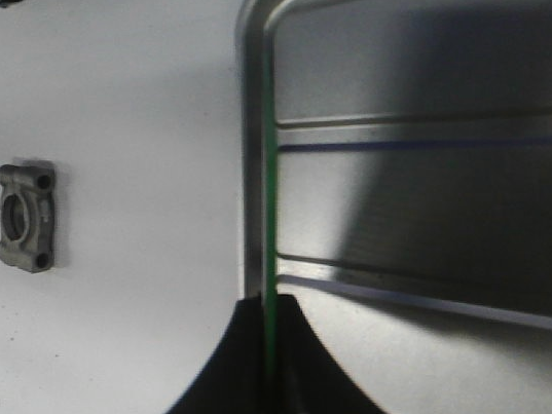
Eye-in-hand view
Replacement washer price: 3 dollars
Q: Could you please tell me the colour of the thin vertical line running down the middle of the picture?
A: The thin vertical line is green.
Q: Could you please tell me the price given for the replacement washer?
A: The replacement washer costs 3 dollars.
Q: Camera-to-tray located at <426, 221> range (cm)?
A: 14.2 cm
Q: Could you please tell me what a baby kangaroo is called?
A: A baby kangaroo is called a joey.
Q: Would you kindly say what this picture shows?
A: It shows a close view of a pale surface with a small part on the left, a rimmed, ridged tray-like area on the right and a dark gripper at the bottom.
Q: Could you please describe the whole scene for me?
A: A small grey part with a round opening and holes at its corners lies on a pale surface at the left. On the right is a tray-like area with a raised, rounded rim and ridges running across it. A dark, blurry gripper shape reaches up from the bottom edge.
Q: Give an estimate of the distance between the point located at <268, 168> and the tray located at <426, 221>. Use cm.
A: 5.6 cm
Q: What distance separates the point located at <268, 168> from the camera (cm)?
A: 17.2 cm
